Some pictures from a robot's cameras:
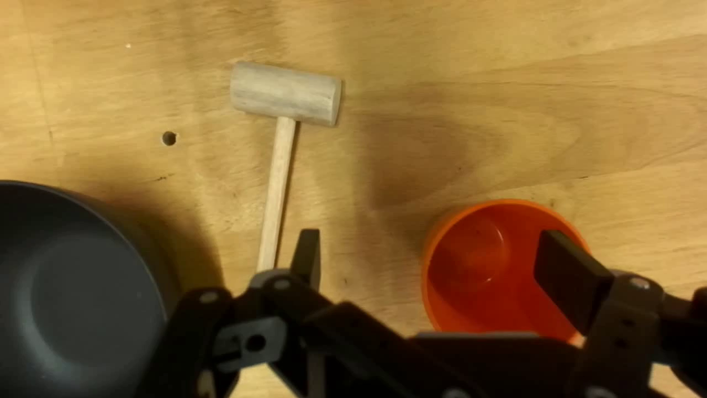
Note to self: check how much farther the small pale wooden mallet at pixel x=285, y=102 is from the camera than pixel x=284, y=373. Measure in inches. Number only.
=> 5.0
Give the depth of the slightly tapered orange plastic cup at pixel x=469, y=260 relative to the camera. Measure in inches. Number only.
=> 10.3
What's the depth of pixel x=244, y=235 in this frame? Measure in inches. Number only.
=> 10.8
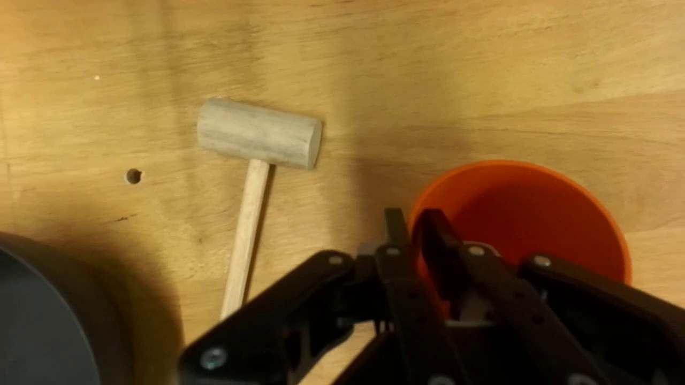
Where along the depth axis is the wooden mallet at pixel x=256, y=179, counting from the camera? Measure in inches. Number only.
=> 8.6
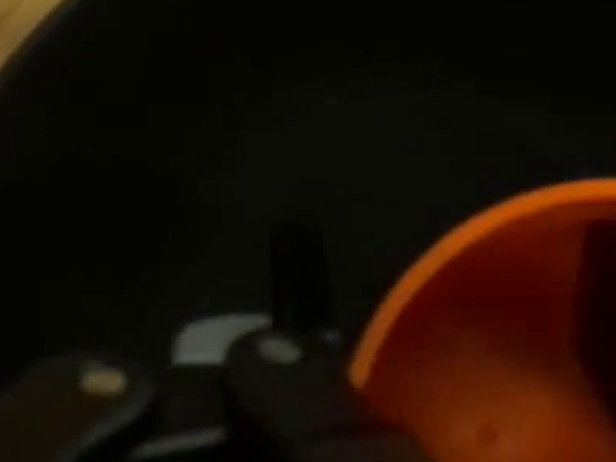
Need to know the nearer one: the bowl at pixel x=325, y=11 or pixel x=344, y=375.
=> pixel x=344, y=375
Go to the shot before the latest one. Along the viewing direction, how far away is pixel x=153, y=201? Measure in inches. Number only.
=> 9.5
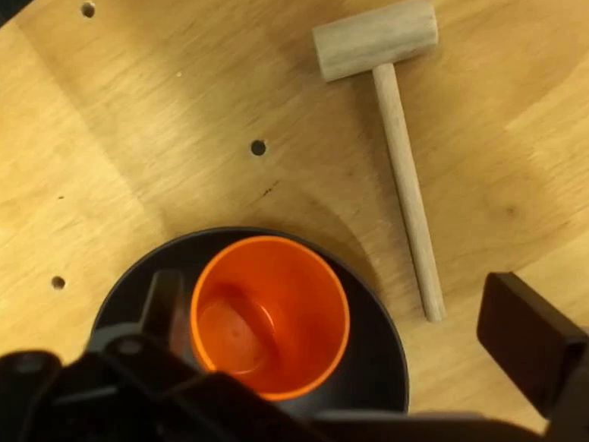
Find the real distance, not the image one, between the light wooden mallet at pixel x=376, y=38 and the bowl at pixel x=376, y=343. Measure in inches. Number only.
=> 6.3
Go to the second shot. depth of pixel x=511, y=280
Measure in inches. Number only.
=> 4.1
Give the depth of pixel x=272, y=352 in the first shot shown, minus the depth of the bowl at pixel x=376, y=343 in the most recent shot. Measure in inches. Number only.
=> -7.3
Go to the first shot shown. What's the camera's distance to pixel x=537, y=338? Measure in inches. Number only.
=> 3.8
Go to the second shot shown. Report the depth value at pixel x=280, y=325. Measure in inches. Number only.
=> 3.6
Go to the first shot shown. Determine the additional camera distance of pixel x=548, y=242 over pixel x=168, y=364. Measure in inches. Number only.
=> 2.6
